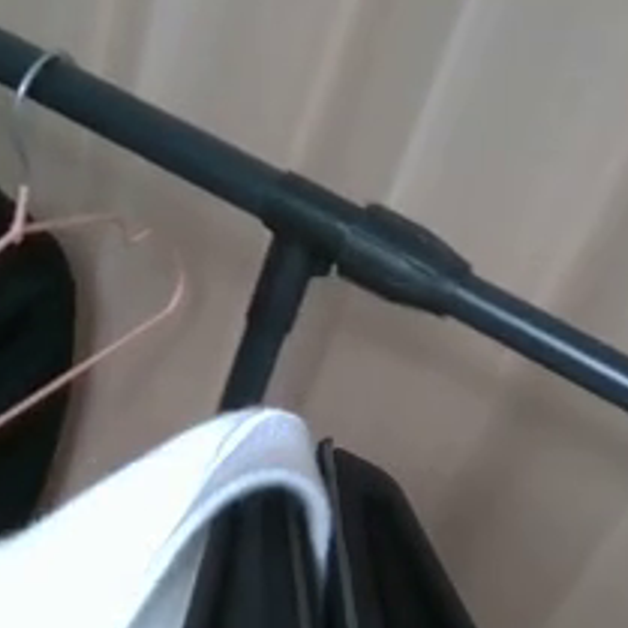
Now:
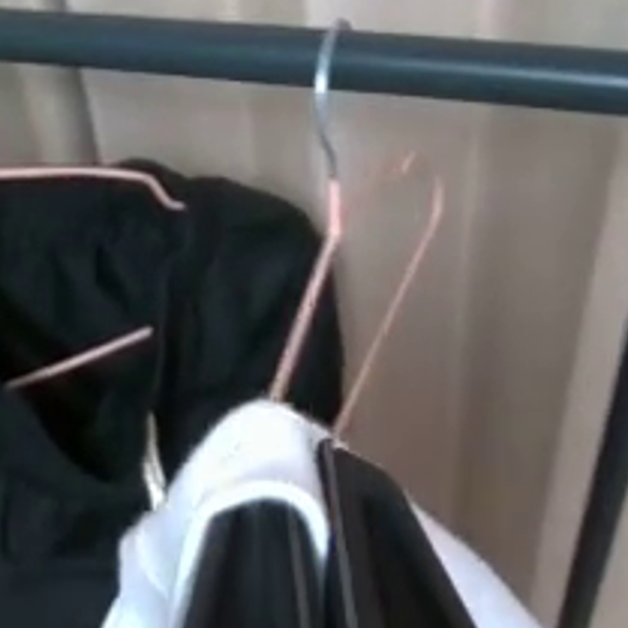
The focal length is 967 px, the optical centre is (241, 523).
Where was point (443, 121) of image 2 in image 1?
[220, 234]
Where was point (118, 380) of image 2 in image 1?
out of view
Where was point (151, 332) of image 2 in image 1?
out of view
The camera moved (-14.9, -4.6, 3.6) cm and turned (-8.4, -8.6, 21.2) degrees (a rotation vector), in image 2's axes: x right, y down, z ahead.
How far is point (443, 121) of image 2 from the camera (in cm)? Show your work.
In image 1: (220, 234)
Lens distortion: small
With the camera's turn undone = (220, 234) rotated by (8.4, 8.6, -21.2) degrees = (229, 77)
Disparity in x = 229 − 443 = -214 px
Pixels from centre = 229 − 241 = -12 px
Depth = (focal length × move right − pixels from centre × move ahead) / disparity = (967 × (-14.9) − (-12) × 3.6) / (-214) = (-14408.3 − (-43.2)) / (-214) = -14365.1 / (-214) = 67.1 cm
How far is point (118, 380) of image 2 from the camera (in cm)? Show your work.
In image 1: out of view, so can't triangulate
Depth ≈ 65.8 cm
